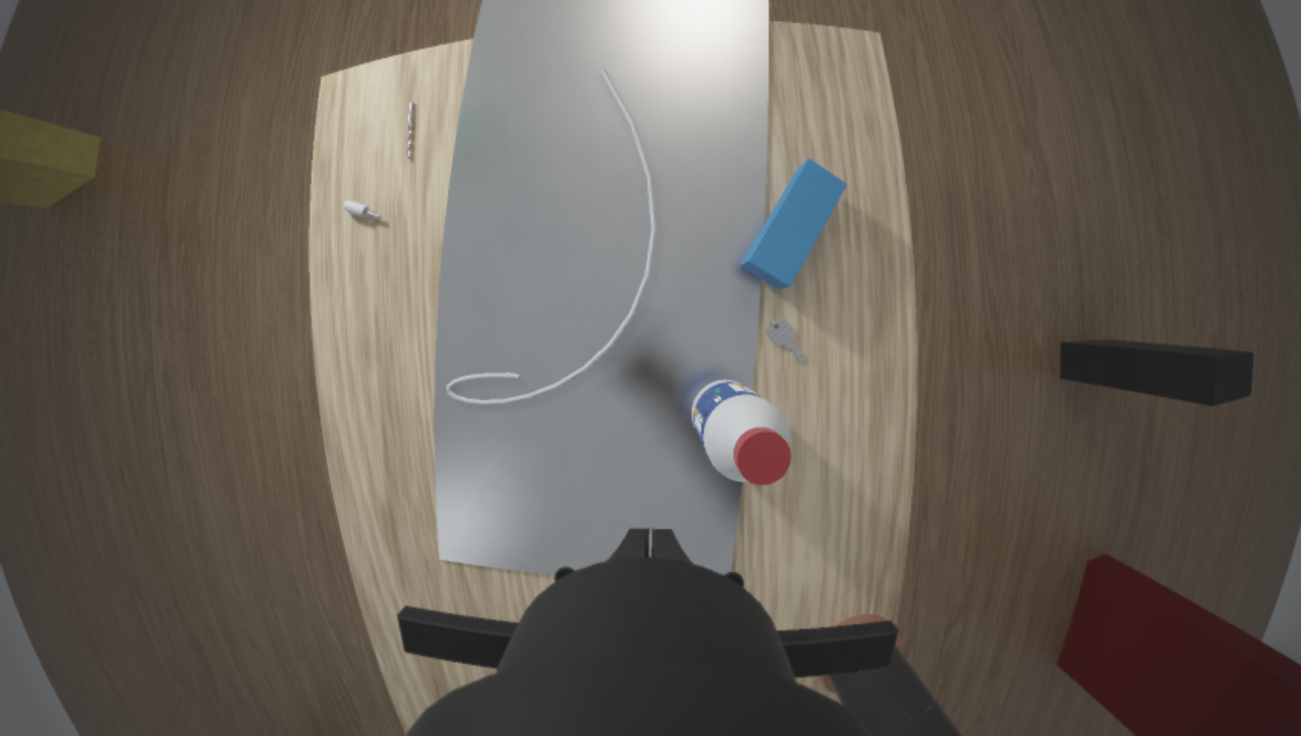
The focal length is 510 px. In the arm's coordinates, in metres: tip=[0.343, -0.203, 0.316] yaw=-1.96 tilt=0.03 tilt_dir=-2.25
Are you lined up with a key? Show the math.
Key: pixel (784, 336)
Going straight down, the gripper lands at: (646, 415)
Offset right in the image ≈ 0.108 m
Offset up in the image ≈ 0.066 m
Image right, in the arm's axes = (cos(yaw), sin(yaw)) = (cos(-1.96), sin(-1.96)) = (-0.379, -0.925)
Image up, in the arm's axes = (-sin(yaw), cos(yaw)) = (0.925, -0.379)
Move = offset right × image right + offset up × image up = 0.108 × (-0.379, -0.925) + 0.066 × (0.925, -0.379) = (0.020, -0.125) m
Goal = tip + move = (0.343, -0.203) + (0.020, -0.125) = (0.363, -0.328) m
Length of the move = √(0.020² + (-0.125)²) = 0.127 m
Lined up (within 0.02 m)? 0.127 ≥ 0.02, so no
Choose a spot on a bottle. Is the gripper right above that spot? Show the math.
Bottle: pixel (741, 433)
Going straight down, the gripper lands at: (646, 415)
Offset right in the image ≈ 0.052 m
Offset up in the image ≈ 0.014 m, ignoring height (the point only appears below the landing spot because of the viewpoint)
Image right, in the arm's axes = (cos(yaw), sin(yaw)) = (cos(-1.96), sin(-1.96)) = (-0.379, -0.925)
Image up, in the arm's axes = (-sin(yaw), cos(yaw)) = (0.925, -0.379)
Move = offset right × image right + offset up × image up = 0.052 × (-0.379, -0.925) + 0.014 × (0.925, -0.379) = (-0.007, -0.053) m
Goal = tip + move = (0.343, -0.203) + (-0.007, -0.053) = (0.336, -0.256) m
Length of the move = √((-0.007)² + (-0.053)²) = 0.053 m
Lined up (within 0.02 m)? 0.053 ≥ 0.02, so no
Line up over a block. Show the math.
Block: pixel (793, 224)
Going straight down, the gripper lands at: (646, 415)
Offset right in the image ≈ 0.103 m
Offset up in the image ≈ 0.150 m
Image right, in the arm's axes = (cos(yaw), sin(yaw)) = (cos(-1.96), sin(-1.96)) = (-0.379, -0.925)
Image up, in the arm's axes = (-sin(yaw), cos(yaw)) = (0.925, -0.379)
Move = offset right × image right + offset up × image up = 0.103 × (-0.379, -0.925) + 0.150 × (0.925, -0.379) = (0.100, -0.152) m
Goal = tip + move = (0.343, -0.203) + (0.100, -0.152) = (0.443, -0.355) m
Length of the move = √(0.100² + (-0.152)²) = 0.182 m
Lined up already (within 0.02 m)? 0.182 ≥ 0.02, so no
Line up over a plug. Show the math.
Plug: pixel (359, 209)
Going straight down, the gripper lands at: (646, 415)
Offset right in the image ≈ -0.252 m
Offset up in the image ≈ 0.168 m
Image right, in the arm's axes = (cos(yaw), sin(yaw)) = (cos(-1.96), sin(-1.96)) = (-0.379, -0.925)
Image up, in the arm's axes = (-sin(yaw), cos(yaw)) = (0.925, -0.379)
Move = offset right × image right + offset up × image up = -0.252 × (-0.379, -0.925) + 0.168 × (0.925, -0.379) = (0.251, 0.169) m
Goal = tip + move = (0.343, -0.203) + (0.251, 0.169) = (0.594, -0.034) m
Length of the move = √(0.251² + 0.169²) = 0.303 m
Lined up already (within 0.02 m)? 0.303 ≥ 0.02, so no
